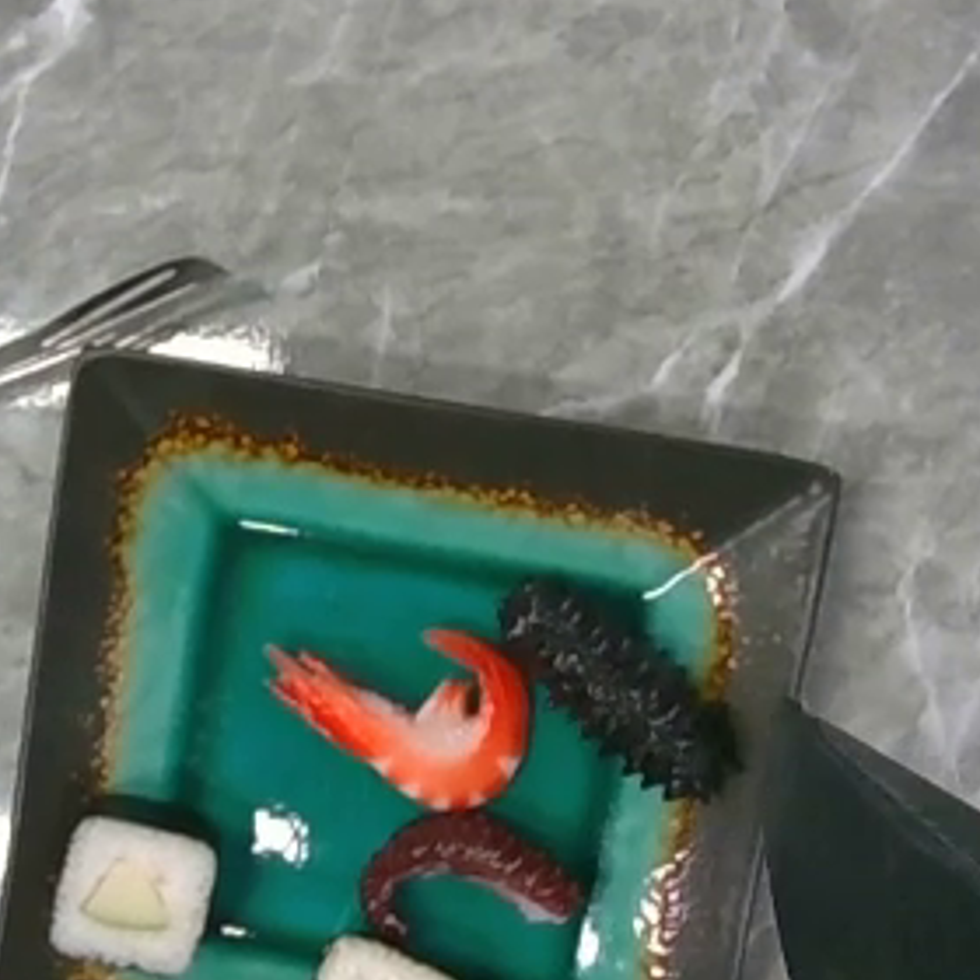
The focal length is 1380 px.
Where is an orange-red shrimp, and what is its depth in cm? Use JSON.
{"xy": [456, 750], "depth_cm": 37.5}
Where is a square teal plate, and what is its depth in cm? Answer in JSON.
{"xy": [236, 512], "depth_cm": 38.7}
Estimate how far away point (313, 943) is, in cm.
39.3
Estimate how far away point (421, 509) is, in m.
0.38
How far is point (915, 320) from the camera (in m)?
0.37
